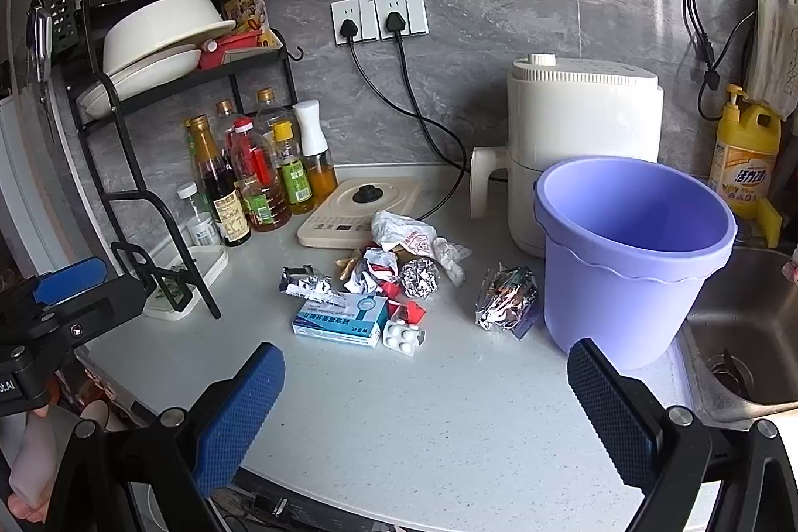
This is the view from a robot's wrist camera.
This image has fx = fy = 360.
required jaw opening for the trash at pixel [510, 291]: 6.1 centimetres
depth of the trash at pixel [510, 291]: 37.9 centimetres
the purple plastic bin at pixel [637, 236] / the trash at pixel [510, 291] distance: 17.0 centimetres
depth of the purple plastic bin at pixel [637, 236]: 37.5 centimetres
